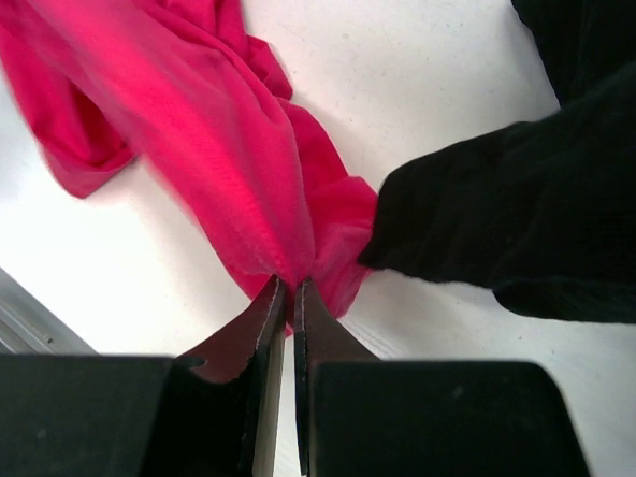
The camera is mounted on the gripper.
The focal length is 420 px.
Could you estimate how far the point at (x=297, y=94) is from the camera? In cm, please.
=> The estimated depth of the point at (x=297, y=94) from the camera is 30.5 centimetres.
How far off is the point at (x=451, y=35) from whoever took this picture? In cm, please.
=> The estimated depth of the point at (x=451, y=35) from the camera is 28.0 centimetres.
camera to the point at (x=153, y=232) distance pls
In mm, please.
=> The estimated depth of the point at (x=153, y=232) from the camera is 326 millimetres.
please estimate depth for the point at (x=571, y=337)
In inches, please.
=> The distance from the camera to the point at (x=571, y=337) is 9.7 inches.
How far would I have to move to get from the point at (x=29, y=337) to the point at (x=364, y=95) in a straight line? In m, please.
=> Taking depth into account, the point at (x=29, y=337) and the point at (x=364, y=95) are 0.342 metres apart.
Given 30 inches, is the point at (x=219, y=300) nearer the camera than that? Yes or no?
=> Yes
